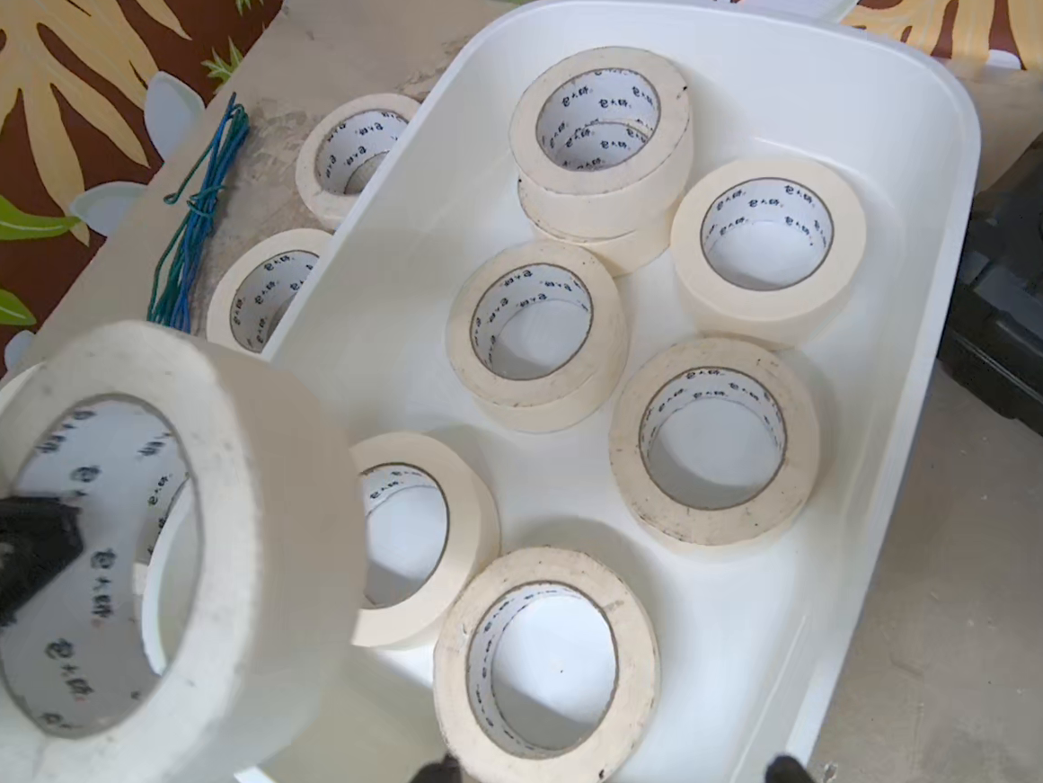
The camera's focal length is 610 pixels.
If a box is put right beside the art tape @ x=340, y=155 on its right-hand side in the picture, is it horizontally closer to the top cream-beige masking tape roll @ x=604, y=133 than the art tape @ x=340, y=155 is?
yes

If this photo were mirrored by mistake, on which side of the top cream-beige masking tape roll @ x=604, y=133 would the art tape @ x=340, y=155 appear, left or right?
right

